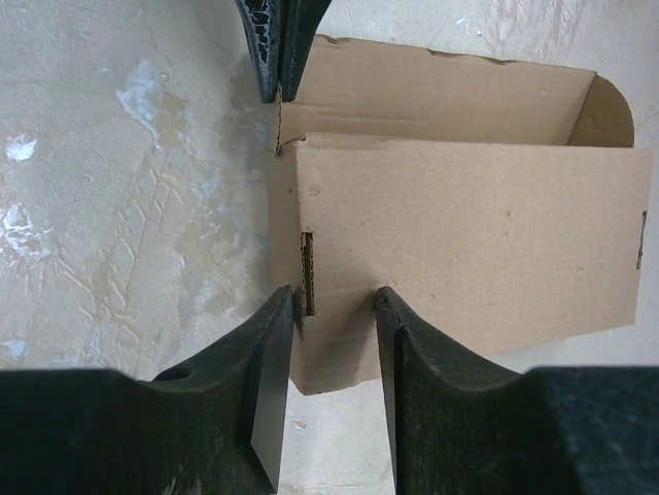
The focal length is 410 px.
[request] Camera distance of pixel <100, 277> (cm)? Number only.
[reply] 16.4
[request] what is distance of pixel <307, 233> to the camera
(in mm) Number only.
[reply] 138
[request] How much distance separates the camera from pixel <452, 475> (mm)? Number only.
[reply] 63
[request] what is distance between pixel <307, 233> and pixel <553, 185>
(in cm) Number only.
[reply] 11.2
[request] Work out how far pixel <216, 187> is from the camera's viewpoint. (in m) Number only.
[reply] 0.175
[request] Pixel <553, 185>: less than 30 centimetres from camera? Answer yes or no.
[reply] Yes.
